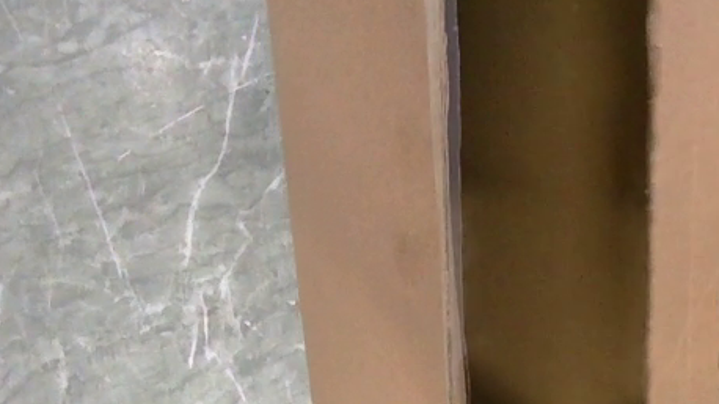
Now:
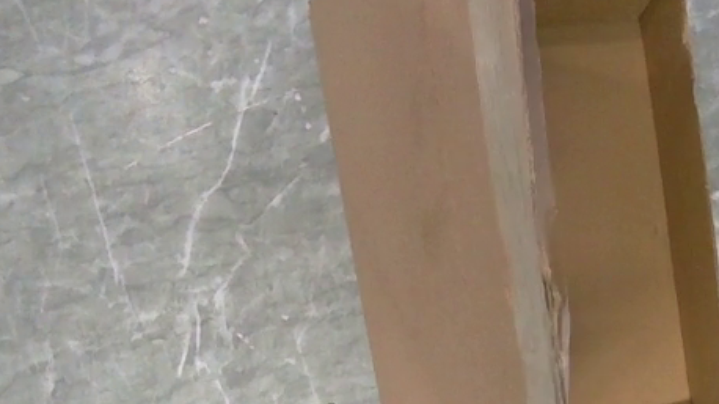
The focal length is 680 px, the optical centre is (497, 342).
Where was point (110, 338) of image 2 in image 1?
[119, 333]
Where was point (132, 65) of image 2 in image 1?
[116, 50]
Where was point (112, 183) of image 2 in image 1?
[107, 174]
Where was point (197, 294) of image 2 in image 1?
[201, 284]
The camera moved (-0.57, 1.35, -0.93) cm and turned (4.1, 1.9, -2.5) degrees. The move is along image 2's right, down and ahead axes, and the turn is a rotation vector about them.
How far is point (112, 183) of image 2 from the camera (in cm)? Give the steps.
Same point in image 1: (107, 174)
Lens distortion: small
Corrected for the turn = (107, 174) rotated by (-4.1, -1.9, 2.5) degrees = (90, 205)
Parallax in x = 90 - 112 = -22 px
Pixels from centre = 90 - 497 = -407 px
Depth = (focal length × move right - pixels from centre × move ahead) / parallax = (680 × (-0.57) - (-407) × (-0.93)) / (-22) = (-387.6 - 378.51) / (-22) = -766.11 / (-22) = 34.8 cm
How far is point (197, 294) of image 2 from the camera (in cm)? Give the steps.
Same point in image 1: (201, 284)
Lens distortion: small
Corrected for the turn = (201, 284) rotated by (-4.1, -1.9, 2.5) degrees = (177, 319)
Parallax in y = 319 - 294 = 25 px
Pixels from centre = 319 - 342 = -23 px
Depth = (focal length × move down - pixels from centre × move ahead) / parallax = (680 × 1.35 - (-23) × (-0.93)) / 25 = (918 - 21.39) / 25 = 896.61 / 25 = 35.9 cm
